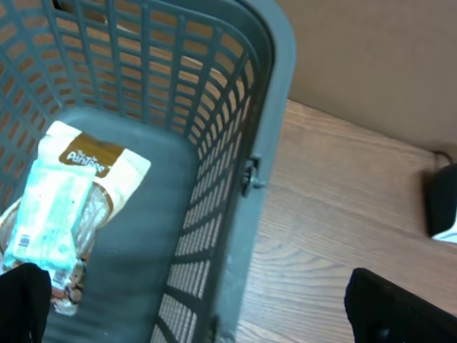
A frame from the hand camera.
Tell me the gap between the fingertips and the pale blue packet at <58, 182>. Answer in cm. 33.1 centimetres in a straight line.
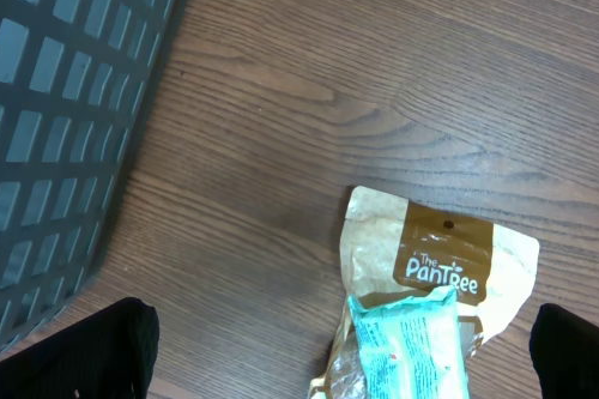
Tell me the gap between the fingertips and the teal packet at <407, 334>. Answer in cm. 18.9 centimetres in a straight line.
